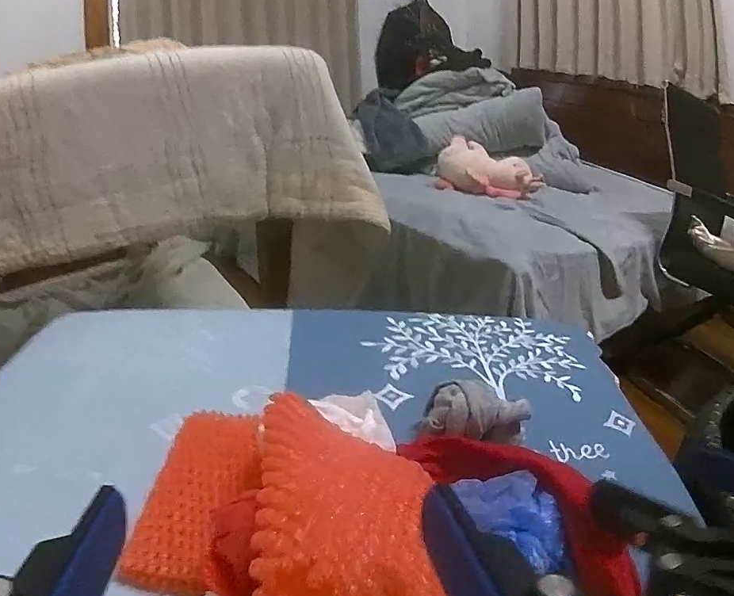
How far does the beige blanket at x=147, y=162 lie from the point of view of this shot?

roughly 59.7 cm

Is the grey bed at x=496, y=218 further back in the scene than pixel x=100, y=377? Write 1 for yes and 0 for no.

1

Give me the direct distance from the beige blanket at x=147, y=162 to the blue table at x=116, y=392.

roughly 37.9 cm

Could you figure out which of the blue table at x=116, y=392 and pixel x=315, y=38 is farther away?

pixel x=315, y=38

